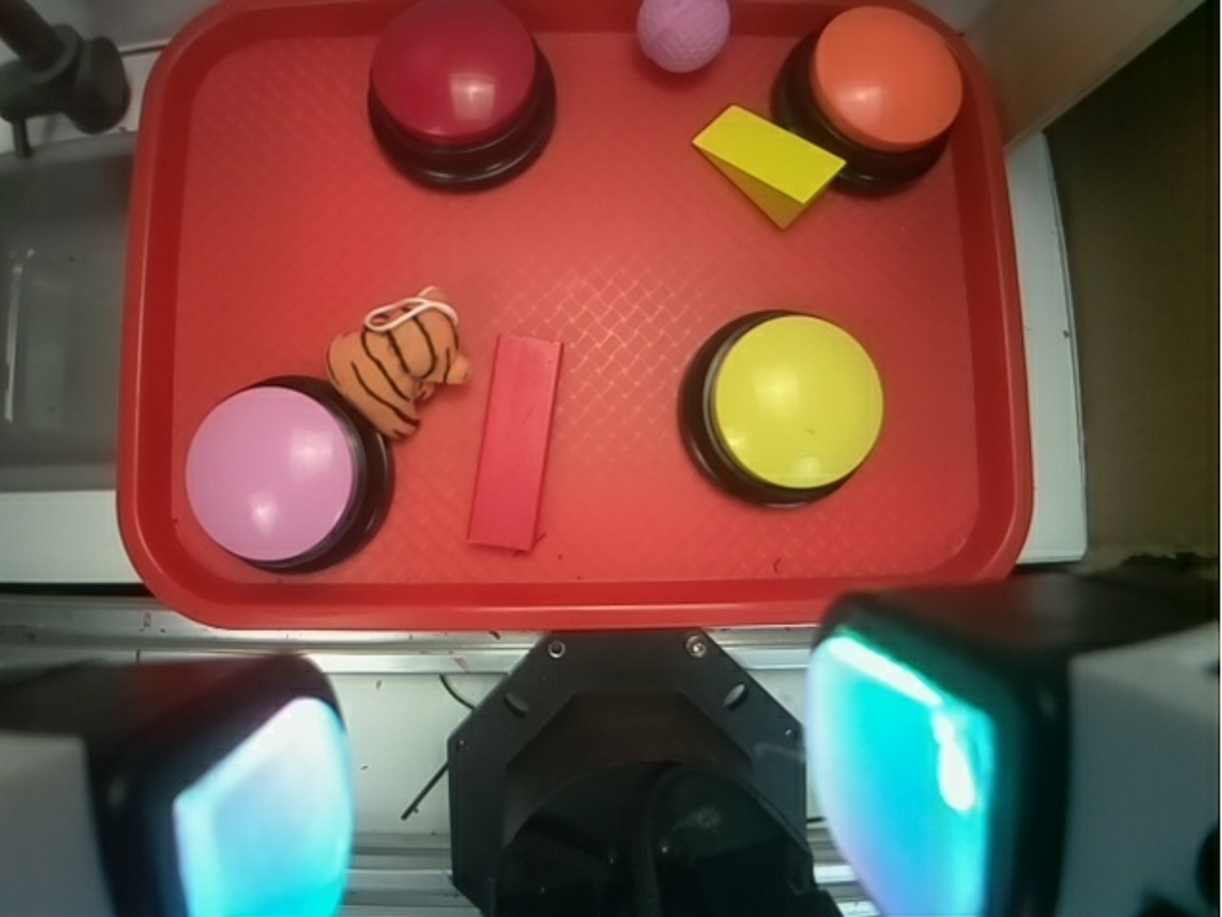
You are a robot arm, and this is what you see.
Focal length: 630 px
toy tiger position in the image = column 398, row 358
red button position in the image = column 457, row 73
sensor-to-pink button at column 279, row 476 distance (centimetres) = 25.9
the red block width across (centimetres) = 2.8
